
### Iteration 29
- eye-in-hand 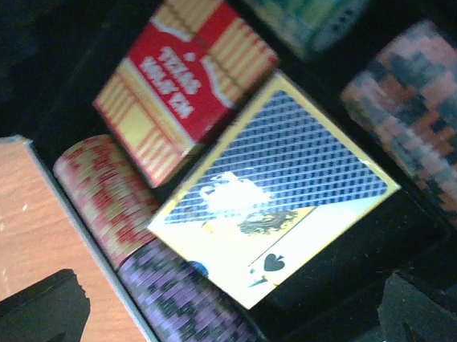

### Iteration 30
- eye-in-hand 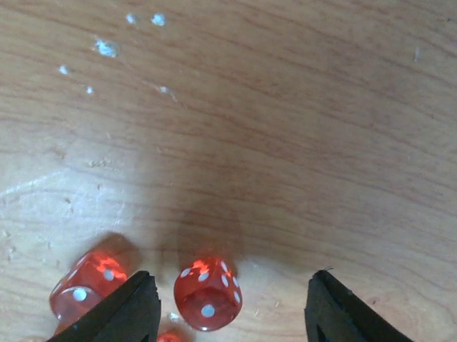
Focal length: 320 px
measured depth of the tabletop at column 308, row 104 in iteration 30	8.7 cm.

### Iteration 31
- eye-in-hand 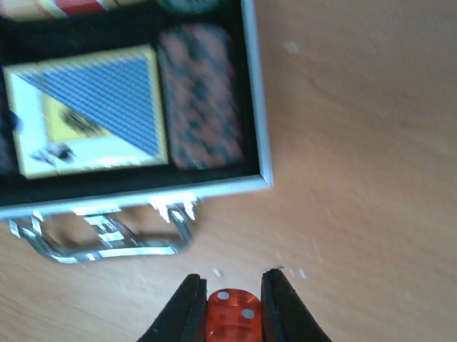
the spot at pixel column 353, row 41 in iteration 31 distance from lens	19.3 cm.
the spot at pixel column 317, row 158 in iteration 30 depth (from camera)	9.2 cm.
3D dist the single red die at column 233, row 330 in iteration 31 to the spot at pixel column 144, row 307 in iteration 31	15.3 cm.
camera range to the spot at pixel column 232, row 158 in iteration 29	12.9 cm.
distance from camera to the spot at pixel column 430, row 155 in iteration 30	9.3 cm.
